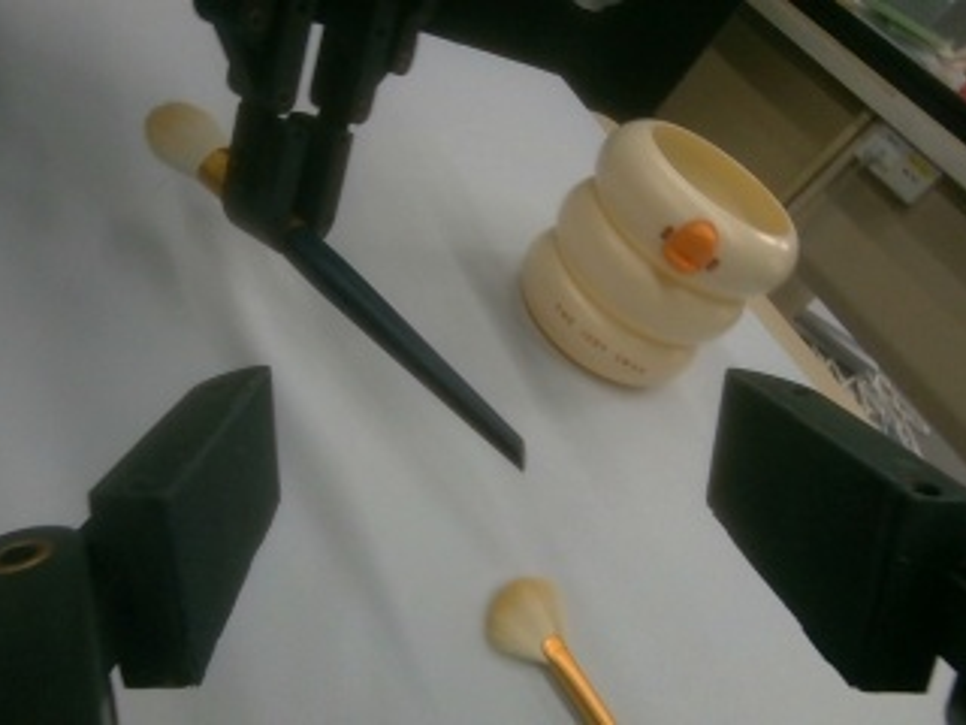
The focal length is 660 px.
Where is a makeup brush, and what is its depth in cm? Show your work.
Position in the image: (182, 131)
Edge pixels: (176, 166), (208, 115)
Size in pixels = sqrt((208 - 176)^2 + (166 - 115)^2) = 60 px
Actual size ≈ 2.2 cm
Distance = focal length * actual size / size in pixels = 660 * 2.2 / 60 = 24.2 cm
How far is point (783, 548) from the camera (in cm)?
8.4
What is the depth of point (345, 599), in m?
0.193
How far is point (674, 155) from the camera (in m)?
0.327
